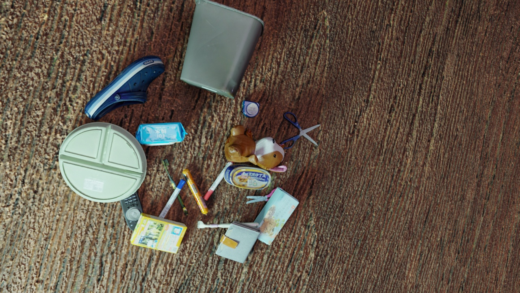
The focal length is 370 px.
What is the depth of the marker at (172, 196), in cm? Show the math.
Edge pixels: (184, 179), (161, 217)
Real size across the view ≈ 13.2 cm
Size in the image = √((184 − 161)² + (217 − 179)²) = 44 px
Depth = focal length × real size / size in the image = 370 × 13.2 / 44 = 111.0 cm
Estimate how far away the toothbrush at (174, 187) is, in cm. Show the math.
Edge pixels: (164, 159), (186, 215)
Real size across the view ≈ 18.3 cm
Size in the image = √((186 − 164)² + (215 − 159)²) = 60 px
Depth = focal length × real size / size in the image = 370 × 18.3 / 60 = 112.8 cm
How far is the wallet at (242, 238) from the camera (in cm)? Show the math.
Edge pixels: (245, 223), (231, 259)
Real size across the view ≈ 11.9 cm
Size in the image = √((245 − 231)² + (259 − 223)²) = 39 px
Depth = focal length × real size / size in the image = 370 × 11.9 / 39 = 112.9 cm
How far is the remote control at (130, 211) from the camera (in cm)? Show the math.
Edge pixels: (125, 198), (134, 229)
Real size across the view ≈ 9.3 cm
Size in the image = √((134 − 125)² + (229 − 198)²) = 32 px
Depth = focal length × real size / size in the image = 370 × 9.3 / 32 = 107.5 cm
